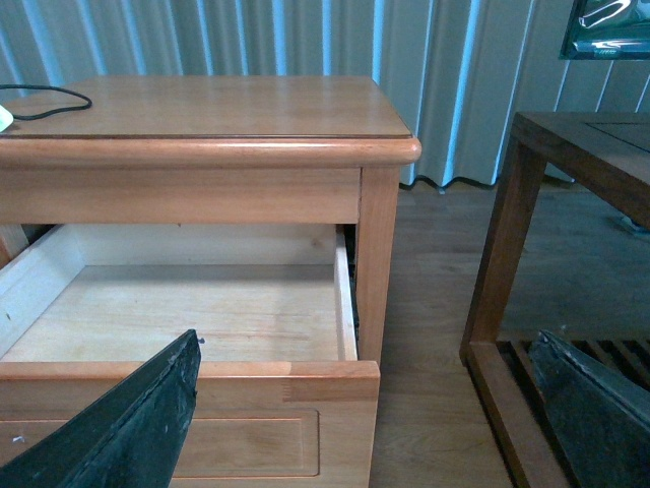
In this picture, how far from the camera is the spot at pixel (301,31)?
roughly 136.9 centimetres

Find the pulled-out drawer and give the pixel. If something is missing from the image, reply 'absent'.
(325,373)

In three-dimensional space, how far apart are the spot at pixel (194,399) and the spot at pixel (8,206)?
roughly 42.2 centimetres

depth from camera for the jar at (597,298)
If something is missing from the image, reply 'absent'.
absent

